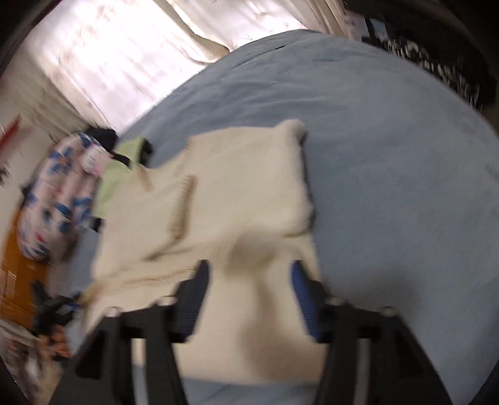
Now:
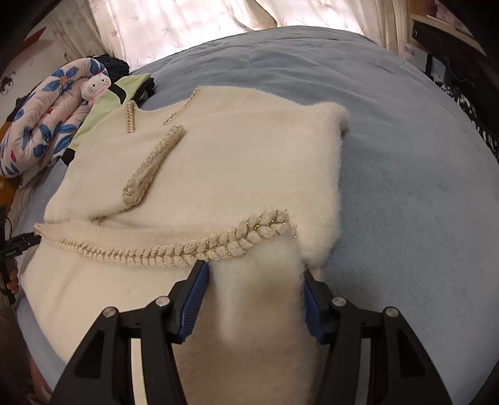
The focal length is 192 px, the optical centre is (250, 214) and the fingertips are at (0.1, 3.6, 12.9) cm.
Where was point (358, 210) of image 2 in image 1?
[325, 189]
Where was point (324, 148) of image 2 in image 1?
[289, 158]
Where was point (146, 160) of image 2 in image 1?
[175, 205]
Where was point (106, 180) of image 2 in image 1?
[148, 229]
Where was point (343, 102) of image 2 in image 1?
[300, 110]
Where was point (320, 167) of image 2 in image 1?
[288, 172]
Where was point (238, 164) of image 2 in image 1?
[240, 189]
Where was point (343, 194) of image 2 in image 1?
[310, 182]
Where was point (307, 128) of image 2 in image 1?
[275, 149]
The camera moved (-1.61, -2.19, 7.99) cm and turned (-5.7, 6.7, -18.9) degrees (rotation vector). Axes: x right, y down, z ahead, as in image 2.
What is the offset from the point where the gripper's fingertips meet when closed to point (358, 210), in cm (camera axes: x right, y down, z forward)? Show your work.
Same point in image 1: (325, 189)
Lens distortion: too large to triangulate
Estimated depth: about 13.7 cm
Right of the camera: about 8.8 cm
Down from the camera: about -0.3 cm
From the fingertips = (right, down, depth) - fingertips = (8.8, -0.3, 13.7) - (0.1, 3.6, 12.9) = (8.7, -3.9, 0.8) cm
Between the fingers? no
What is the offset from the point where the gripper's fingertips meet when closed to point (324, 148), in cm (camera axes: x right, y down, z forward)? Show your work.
Same point in image 1: (289, 158)
Lens distortion: too large to triangulate
Estimated depth: about 14.4 cm
Right of the camera: about 6.2 cm
Down from the camera: about -5.5 cm
From the fingertips = (right, down, depth) - fingertips = (6.2, -5.5, 14.4) - (0.1, 3.6, 12.9) = (6.1, -9.1, 1.5) cm
Between the fingers? no
